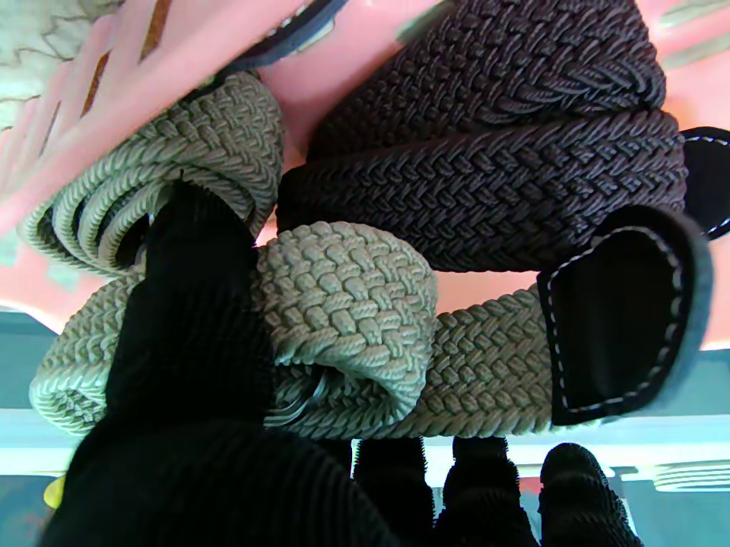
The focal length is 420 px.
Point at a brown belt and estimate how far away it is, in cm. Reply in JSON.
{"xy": [494, 174], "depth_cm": 9.6}
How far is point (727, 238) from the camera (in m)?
0.12
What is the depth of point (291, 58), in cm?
11.5
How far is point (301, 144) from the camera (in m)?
0.15
